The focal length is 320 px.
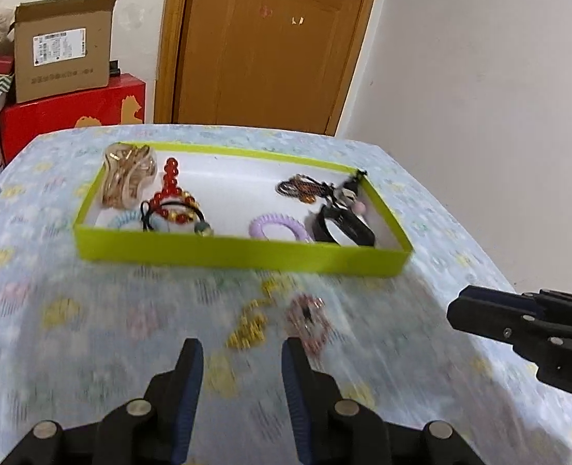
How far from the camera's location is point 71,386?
0.427 ft

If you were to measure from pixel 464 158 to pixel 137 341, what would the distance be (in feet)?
4.406

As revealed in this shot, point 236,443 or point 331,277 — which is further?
point 331,277

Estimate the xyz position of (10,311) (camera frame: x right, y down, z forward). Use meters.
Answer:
(-0.183, 0.049, 0.148)

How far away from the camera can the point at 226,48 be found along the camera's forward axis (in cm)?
92.1

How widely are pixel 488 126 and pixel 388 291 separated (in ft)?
3.772

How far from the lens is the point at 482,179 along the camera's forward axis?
3.618 feet

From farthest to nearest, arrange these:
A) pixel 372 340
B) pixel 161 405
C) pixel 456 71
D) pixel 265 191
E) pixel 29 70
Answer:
pixel 456 71 → pixel 29 70 → pixel 265 191 → pixel 372 340 → pixel 161 405

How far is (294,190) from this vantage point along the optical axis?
0.345 meters

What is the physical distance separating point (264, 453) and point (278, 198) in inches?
9.75

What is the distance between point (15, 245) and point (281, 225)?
0.238m

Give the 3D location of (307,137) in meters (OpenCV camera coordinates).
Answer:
(0.040, -0.160, 0.518)

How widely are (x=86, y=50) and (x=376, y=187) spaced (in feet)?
2.318

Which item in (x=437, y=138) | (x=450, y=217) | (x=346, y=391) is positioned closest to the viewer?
(x=346, y=391)

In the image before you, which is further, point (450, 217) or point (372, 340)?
point (450, 217)

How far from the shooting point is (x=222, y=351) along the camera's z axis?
18.0 centimetres

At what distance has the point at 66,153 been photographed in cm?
31.9

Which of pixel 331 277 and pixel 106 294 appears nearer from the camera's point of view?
pixel 106 294

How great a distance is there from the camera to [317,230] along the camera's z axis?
0.935ft

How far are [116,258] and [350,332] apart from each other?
0.591 feet

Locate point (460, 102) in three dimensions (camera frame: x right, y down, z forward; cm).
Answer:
(72.8, -54.3, 108.7)

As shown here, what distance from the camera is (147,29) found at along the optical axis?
0.743 m

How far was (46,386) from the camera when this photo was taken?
0.124 m
